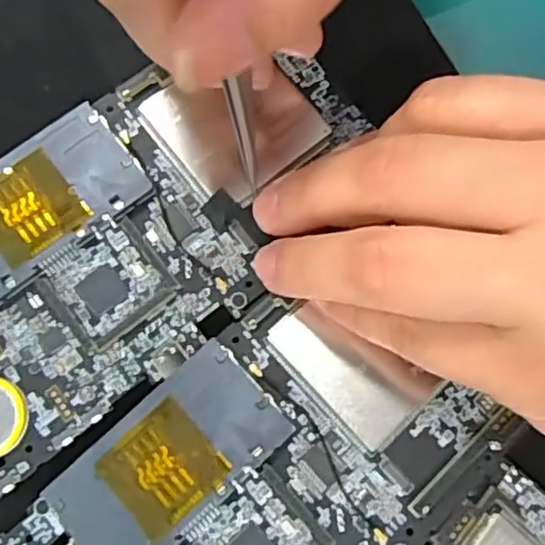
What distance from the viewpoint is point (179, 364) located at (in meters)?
0.18

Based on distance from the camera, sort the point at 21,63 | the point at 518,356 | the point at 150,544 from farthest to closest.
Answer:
the point at 21,63, the point at 150,544, the point at 518,356

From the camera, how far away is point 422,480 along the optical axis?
173mm

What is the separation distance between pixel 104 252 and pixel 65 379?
0.114 feet

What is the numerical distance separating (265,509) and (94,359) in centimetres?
5.8

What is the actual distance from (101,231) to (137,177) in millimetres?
18

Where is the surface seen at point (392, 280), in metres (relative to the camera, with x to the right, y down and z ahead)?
(0.025, 0.001, 0.138)

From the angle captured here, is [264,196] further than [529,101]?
Yes

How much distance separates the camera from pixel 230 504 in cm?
17.4

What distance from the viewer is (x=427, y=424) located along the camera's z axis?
176 millimetres

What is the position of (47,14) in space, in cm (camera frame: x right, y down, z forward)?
(-6.9, -8.0, 20.3)

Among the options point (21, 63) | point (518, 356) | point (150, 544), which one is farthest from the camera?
point (21, 63)

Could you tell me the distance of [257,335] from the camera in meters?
0.18

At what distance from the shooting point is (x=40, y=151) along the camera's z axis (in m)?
0.18

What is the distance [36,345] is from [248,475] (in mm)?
65

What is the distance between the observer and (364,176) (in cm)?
14.7

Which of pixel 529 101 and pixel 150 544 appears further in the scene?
pixel 150 544

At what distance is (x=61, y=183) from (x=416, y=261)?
0.10 meters

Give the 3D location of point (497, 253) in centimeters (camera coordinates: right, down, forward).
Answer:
(4.4, -0.4, 13.1)

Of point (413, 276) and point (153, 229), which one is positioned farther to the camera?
point (153, 229)

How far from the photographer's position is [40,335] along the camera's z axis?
0.18 metres

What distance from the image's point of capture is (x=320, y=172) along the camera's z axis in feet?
0.53

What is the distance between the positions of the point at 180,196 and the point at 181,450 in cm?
6.8
